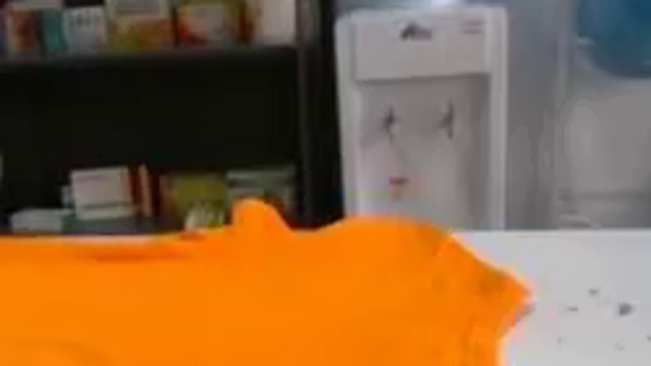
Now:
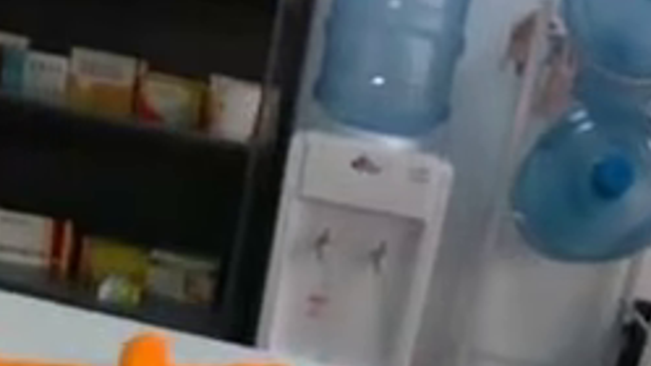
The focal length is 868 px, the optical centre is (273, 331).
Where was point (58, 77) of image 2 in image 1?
[98, 27]
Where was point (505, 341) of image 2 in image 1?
[599, 176]
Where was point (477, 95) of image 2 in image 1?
out of view
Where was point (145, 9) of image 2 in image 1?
out of view
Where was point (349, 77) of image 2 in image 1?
out of view
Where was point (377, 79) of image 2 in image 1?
out of view
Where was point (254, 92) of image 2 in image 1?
out of view
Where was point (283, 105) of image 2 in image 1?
out of view
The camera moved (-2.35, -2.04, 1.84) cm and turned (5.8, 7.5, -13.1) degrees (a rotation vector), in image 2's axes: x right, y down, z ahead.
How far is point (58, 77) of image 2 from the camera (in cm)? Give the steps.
In image 1: (98, 27)
Lens distortion: small
With the camera's turn undone = (98, 27) rotated by (-5.8, -7.5, 13.1) degrees = (49, 70)
Shift in x = 49 − 58 = -9 px, too small to triangulate
Depth by eye ≈ 184.2 cm
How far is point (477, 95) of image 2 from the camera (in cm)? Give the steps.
In image 1: out of view, so can't triangulate
Depth by eye ≈ 177.8 cm
